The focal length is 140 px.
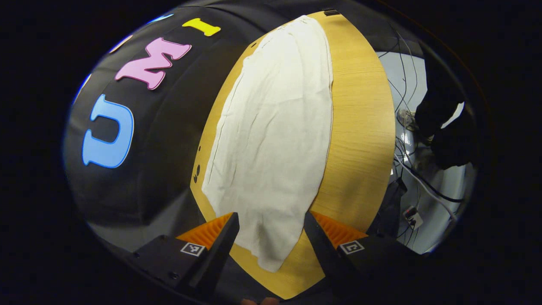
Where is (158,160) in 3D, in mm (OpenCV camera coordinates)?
(-510, 39, 473)

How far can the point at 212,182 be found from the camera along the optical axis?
14.56 inches

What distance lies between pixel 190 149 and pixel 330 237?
713 mm

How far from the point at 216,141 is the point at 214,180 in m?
0.144

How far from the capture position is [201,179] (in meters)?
0.483

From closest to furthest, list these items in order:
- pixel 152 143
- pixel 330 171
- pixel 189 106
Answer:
pixel 330 171 → pixel 152 143 → pixel 189 106

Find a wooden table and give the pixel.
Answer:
[361,140]

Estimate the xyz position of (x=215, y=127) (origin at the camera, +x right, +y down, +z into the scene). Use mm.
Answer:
(-215, -111, 495)

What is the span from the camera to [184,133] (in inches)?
22.40

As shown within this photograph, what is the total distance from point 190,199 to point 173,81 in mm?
698

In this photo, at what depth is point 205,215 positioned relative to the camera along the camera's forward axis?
385 millimetres

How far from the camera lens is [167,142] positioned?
502mm

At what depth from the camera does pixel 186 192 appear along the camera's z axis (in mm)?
629

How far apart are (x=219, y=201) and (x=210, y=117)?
489mm

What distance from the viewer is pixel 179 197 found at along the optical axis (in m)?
0.589

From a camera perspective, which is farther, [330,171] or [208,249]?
[330,171]

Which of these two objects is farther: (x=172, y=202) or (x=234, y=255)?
(x=172, y=202)

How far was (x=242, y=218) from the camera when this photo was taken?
0.223m
